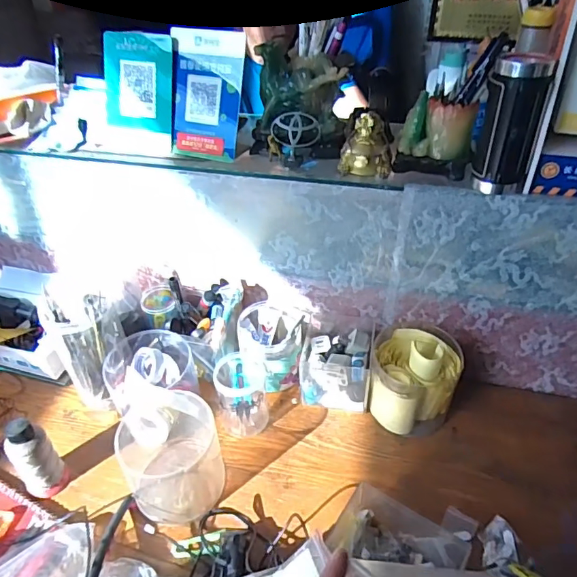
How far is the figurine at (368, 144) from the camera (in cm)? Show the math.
Edges: (366, 109), (366, 177)
Physical span ~ 9.3 cm
Apparent span = 177 - 109 = 68 px
Focal length ~ 480 px
Distance from the camera = focal length * physical span / apparent span = 480 * 9.3 / 68 = 65.6 cm
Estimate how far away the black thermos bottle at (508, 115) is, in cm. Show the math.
Edges: (528, 53), (487, 193)
Physical span ~ 17.7 cm
Apparent span = sqrt((528 - 487)**2 + (193 - 53)**2) = 146 px
Distance from the camera = focal length * physical span / apparent span = 480 * 17.7 / 146 = 58.2 cm
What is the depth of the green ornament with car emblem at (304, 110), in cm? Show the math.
Edges: (284, 45), (285, 166)
Physical span ~ 17.0 cm
Apparent span = sqrt((285 - 284)**2 + (166 - 45)**2) = 121 px
Distance from the camera = focal length * physical span / apparent span = 480 * 17.0 / 121 = 67.4 cm
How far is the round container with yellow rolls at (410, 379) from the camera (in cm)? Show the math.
Edges: (417, 323), (417, 435)
Physical span ~ 16.9 cm
Apparent span = 435 - 323 = 112 px
Distance from the camera = focal length * physical span / apparent span = 480 * 16.9 / 112 = 72.4 cm
